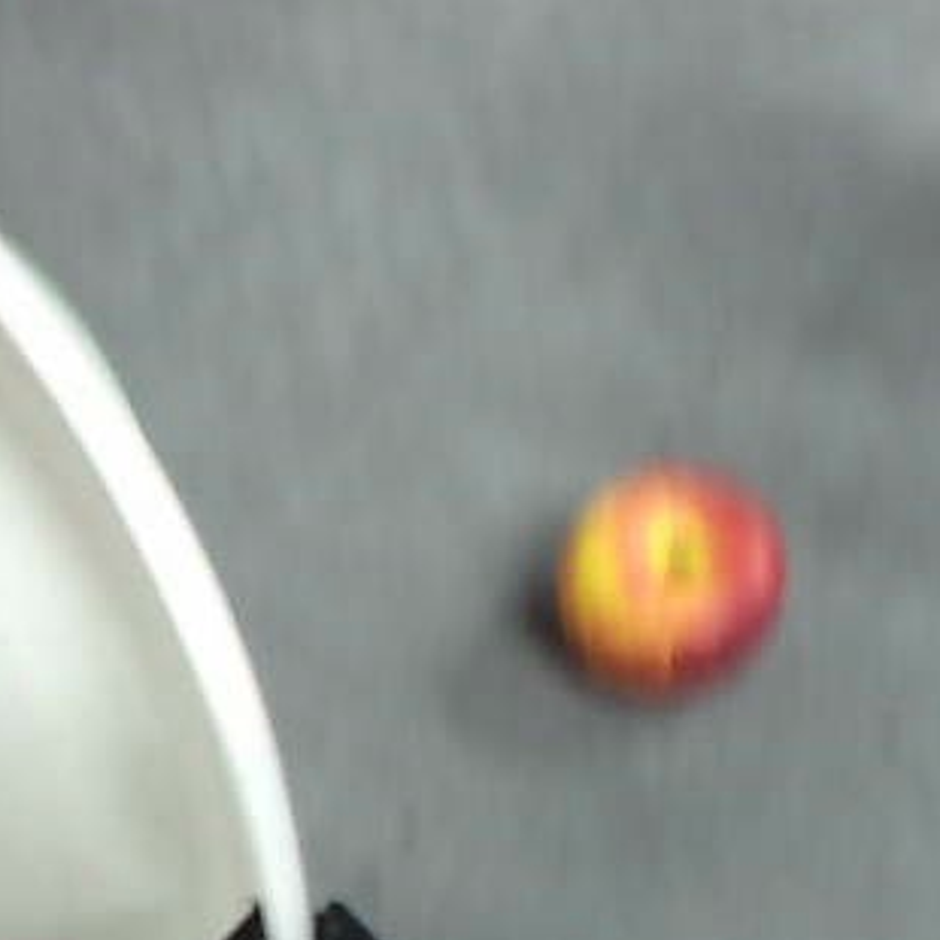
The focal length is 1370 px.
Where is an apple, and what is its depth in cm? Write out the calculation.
Location: (677, 562)
Endpoints: (572, 530), (770, 629)
Size in the image = sqrt((770 - 572)^2 + (629 - 530)^2) = 221 px
Actual size ≈ 7.0 cm
Depth = focal length * actual size / size in the image = 1370 * 7.0 / 221 = 43.4 cm
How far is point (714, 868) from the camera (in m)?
0.452
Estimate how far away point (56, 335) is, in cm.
12.7
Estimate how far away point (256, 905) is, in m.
0.126
